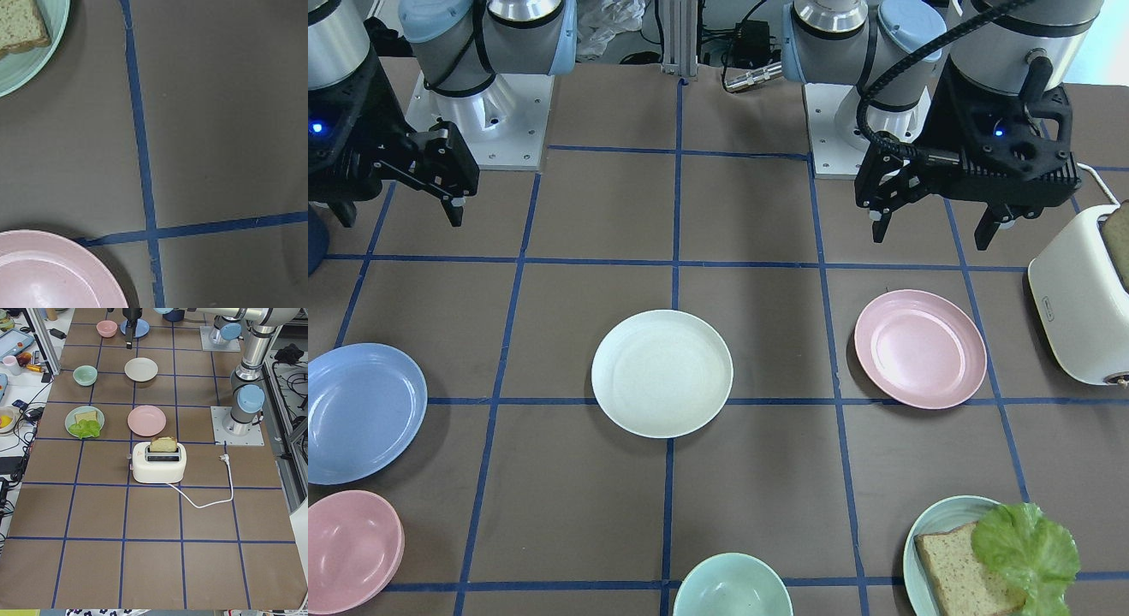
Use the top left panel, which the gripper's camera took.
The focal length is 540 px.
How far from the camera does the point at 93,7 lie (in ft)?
1.73

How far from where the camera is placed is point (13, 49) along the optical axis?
0.50m

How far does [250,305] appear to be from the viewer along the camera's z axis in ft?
1.69

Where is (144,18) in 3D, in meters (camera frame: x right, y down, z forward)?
(-0.010, -0.129, 0.526)

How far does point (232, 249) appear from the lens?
1.696ft

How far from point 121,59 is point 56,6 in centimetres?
7.8

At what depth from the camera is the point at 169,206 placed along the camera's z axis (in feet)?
1.70

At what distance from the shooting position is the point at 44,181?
52.0cm

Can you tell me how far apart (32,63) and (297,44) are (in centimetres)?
24.9

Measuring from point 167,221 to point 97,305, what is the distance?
0.348 ft

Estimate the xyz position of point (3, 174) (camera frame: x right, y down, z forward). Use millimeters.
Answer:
(-147, 20, 520)

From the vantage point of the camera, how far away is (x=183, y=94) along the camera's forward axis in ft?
1.72

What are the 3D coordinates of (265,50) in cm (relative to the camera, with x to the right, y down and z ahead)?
(10.5, -9.7, 52.4)

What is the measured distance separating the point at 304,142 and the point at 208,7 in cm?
15.7

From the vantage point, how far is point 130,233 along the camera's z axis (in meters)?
0.52

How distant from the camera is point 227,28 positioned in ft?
1.72
